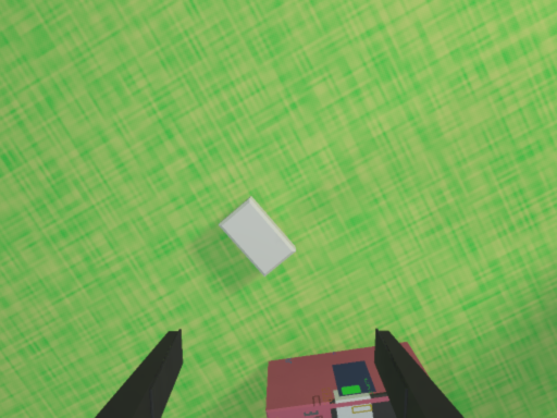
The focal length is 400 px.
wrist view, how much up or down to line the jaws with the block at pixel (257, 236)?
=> up: 1.4 centimetres
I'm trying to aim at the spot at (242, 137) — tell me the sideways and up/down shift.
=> left: 1.9 centimetres, then up: 6.4 centimetres
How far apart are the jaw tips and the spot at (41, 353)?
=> 17.2 centimetres
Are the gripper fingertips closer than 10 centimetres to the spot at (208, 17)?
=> no
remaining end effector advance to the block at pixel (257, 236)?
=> 8.1 centimetres
